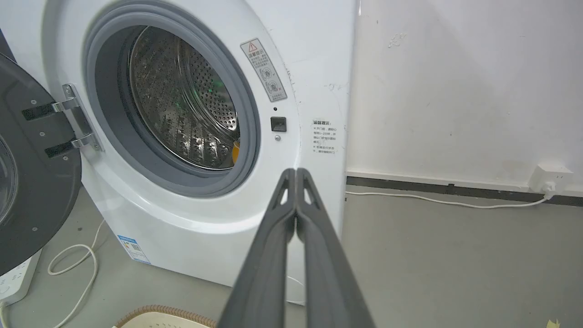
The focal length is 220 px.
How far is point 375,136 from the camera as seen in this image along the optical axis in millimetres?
823

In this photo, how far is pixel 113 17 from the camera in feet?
1.01

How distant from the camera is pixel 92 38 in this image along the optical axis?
13.14 inches

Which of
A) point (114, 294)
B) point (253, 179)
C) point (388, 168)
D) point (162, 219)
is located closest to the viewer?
point (253, 179)

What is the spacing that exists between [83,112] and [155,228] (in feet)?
0.94

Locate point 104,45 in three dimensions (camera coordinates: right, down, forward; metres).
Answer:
(-0.294, -0.183, 0.343)

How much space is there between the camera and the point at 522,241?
2.105 feet

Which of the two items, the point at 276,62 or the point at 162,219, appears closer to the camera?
the point at 276,62

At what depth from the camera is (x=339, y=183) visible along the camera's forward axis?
32.0 cm

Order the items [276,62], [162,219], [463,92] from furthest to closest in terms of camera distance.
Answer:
[463,92] > [162,219] > [276,62]

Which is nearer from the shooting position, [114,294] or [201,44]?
[201,44]

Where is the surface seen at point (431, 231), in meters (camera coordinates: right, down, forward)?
(0.457, 0.226, 0.711)

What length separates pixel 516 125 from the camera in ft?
2.22

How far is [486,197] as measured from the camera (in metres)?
0.80

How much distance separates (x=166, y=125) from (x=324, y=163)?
1.485ft

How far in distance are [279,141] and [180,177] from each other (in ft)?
0.90

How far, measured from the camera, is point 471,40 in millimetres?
610

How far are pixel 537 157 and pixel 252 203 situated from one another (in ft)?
3.06

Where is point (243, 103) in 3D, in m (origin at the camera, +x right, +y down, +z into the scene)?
(-0.066, -0.082, 0.317)

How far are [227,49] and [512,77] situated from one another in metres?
0.81

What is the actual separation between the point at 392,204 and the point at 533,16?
0.67 metres

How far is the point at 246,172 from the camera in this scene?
38.4 cm
